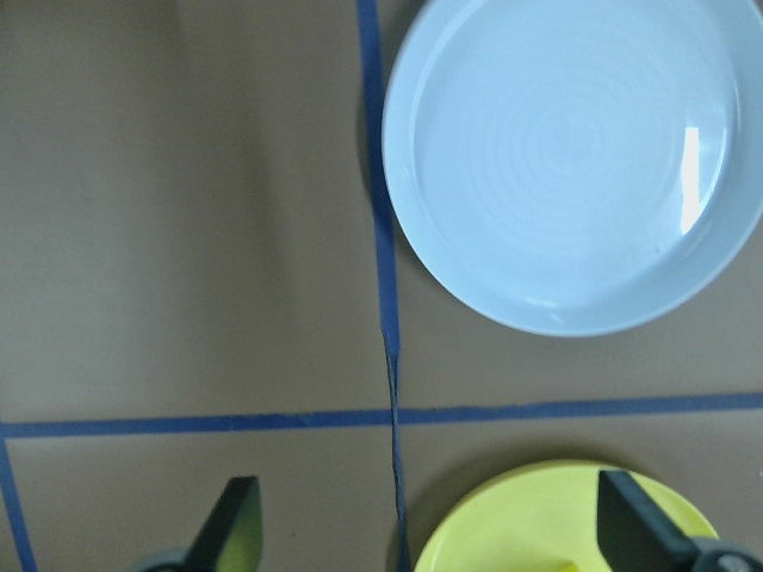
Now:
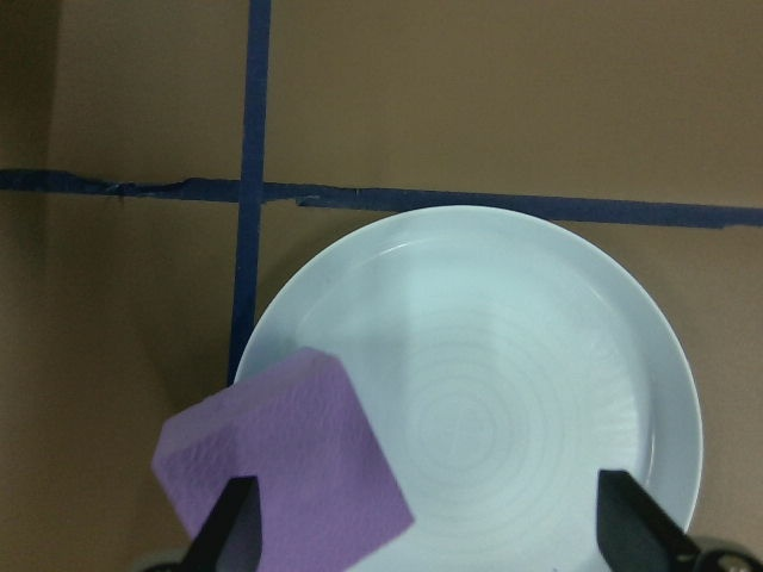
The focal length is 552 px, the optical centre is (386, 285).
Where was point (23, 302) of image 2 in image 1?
[191, 114]
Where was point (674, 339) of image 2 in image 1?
out of view
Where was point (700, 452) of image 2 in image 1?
out of view
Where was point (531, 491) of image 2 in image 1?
[641, 211]
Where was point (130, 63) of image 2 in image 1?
out of view
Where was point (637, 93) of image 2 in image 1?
out of view
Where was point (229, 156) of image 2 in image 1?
out of view
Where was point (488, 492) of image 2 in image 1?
[606, 217]
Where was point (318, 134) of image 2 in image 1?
out of view
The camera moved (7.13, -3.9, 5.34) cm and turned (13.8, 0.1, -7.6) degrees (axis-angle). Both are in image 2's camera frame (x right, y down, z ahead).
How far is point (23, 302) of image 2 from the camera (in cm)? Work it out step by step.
In image 1: (191, 114)
Lens distortion: small
Corrected for the turn = (191, 114) rotated by (-13.8, -0.1, 7.6) degrees = (214, 229)
Shift in x = 214 - 23 = 191 px
Pixels from centre = 214 - 386 = -172 px
Depth = (focal length * move right - pixels from centre * move ahead) / shift = (552 * 7.13 - (-172) * 5.34) / 191 = (3935.76 - (-918.48)) / 191 = 4854.24 / 191 = 25.4 cm
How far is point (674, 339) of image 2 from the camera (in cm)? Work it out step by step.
In image 1: out of view, so can't triangulate
Depth by eye ≈ 22.2 cm
